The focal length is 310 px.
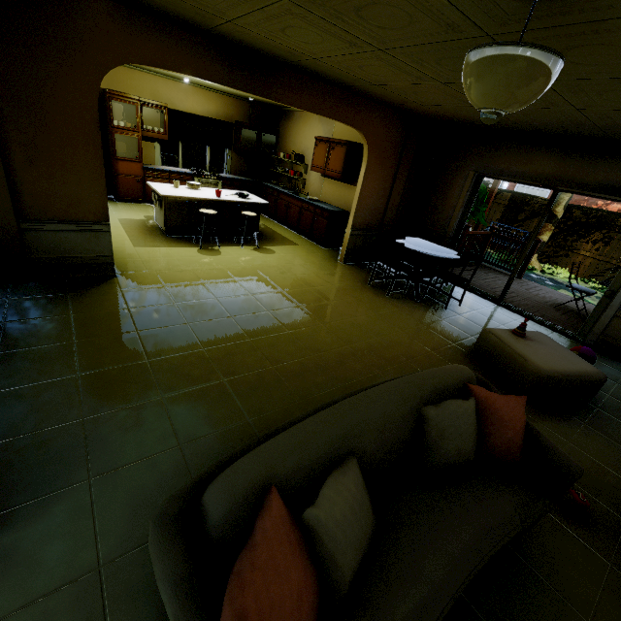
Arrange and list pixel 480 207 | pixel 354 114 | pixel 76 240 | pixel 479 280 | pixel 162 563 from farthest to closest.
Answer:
1. pixel 480 207
2. pixel 479 280
3. pixel 354 114
4. pixel 76 240
5. pixel 162 563

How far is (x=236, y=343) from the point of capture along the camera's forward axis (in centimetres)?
324

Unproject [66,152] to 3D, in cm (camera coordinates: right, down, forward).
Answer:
(-254, -164, 323)

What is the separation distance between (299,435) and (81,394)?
77.9 inches

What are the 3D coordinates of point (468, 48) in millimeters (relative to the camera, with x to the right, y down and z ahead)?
(1194, -1988, 2352)

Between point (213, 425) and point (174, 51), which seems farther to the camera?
point (174, 51)

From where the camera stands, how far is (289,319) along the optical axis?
3900 mm

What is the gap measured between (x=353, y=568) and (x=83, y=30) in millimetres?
4585

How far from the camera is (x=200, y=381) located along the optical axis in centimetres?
266

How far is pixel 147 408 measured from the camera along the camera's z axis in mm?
2311

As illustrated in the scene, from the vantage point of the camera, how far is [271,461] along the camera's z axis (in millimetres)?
1128

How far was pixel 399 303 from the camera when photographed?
505 centimetres

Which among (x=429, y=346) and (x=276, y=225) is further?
(x=276, y=225)

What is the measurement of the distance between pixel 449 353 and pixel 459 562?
9.33 feet

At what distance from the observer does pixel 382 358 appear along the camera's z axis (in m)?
3.51

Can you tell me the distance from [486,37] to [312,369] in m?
2.89

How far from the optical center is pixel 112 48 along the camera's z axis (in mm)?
3064

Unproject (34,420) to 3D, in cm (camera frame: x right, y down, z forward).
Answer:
(-183, 73, 206)

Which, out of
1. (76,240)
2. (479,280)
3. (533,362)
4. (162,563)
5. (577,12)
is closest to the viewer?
(162,563)

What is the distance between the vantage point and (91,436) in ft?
6.69

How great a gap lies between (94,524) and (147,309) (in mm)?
2320

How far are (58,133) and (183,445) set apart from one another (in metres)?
3.34

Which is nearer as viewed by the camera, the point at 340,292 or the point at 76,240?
the point at 76,240
